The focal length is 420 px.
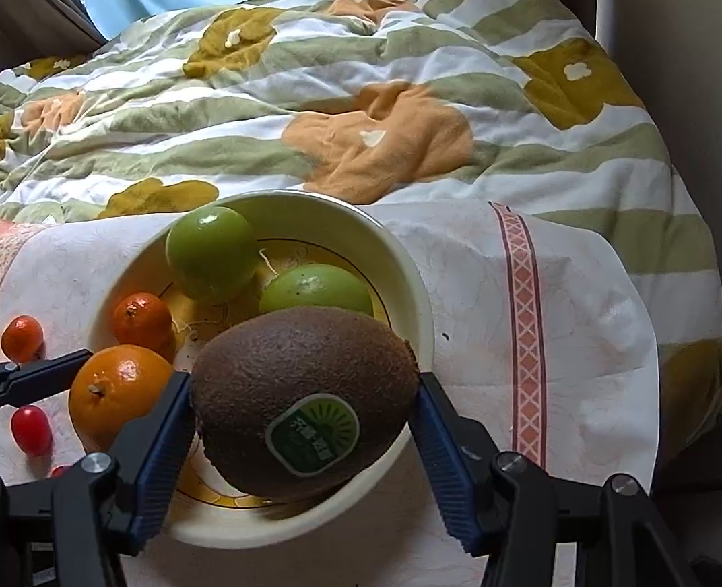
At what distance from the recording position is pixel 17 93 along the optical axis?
87.2cm

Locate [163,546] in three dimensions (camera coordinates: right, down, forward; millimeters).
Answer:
(-100, 139, 173)

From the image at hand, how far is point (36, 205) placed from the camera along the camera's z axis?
68.7 centimetres

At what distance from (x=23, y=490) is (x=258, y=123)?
64.0cm

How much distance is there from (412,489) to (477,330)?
3.44 inches

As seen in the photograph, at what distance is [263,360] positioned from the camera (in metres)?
0.095

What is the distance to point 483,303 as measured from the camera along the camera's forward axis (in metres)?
0.218

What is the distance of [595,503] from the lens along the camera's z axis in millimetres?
70

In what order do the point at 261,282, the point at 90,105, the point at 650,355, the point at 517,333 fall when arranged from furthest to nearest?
the point at 90,105, the point at 261,282, the point at 517,333, the point at 650,355

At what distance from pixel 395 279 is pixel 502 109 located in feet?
1.478

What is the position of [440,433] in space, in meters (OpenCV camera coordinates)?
(0.019, 0.033, 0.092)

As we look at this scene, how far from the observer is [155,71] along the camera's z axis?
2.598 feet

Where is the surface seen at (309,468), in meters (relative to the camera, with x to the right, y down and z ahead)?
(-0.011, 0.042, 0.092)

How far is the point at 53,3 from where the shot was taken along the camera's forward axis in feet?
2.867

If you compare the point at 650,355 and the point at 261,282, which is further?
the point at 261,282

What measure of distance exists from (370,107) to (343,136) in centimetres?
8.2

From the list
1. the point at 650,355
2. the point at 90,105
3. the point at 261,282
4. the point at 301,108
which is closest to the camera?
the point at 650,355

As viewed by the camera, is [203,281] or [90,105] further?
[90,105]

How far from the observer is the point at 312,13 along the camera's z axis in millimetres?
676

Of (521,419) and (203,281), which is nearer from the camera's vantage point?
(521,419)

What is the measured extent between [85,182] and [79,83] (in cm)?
53.6

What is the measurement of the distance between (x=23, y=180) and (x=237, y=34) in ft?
2.100

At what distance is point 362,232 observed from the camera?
0.722ft
